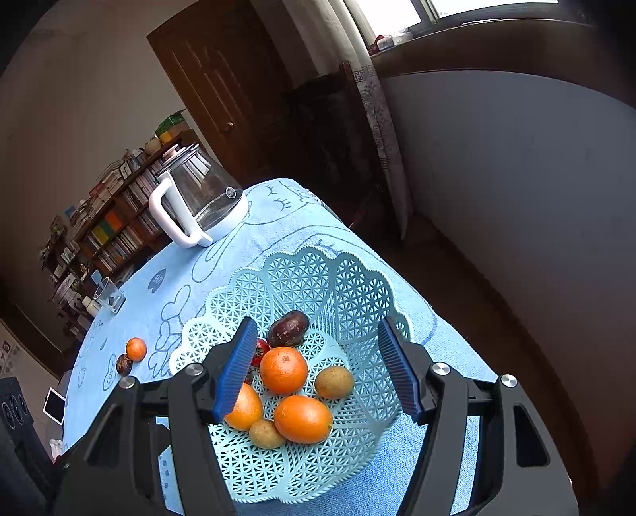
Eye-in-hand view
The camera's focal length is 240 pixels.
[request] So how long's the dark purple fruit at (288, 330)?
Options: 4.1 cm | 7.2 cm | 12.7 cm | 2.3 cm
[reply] 4.1 cm
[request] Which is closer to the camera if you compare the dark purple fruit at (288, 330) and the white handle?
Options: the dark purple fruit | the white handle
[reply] the dark purple fruit
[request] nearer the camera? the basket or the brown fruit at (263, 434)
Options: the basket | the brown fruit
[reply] the brown fruit
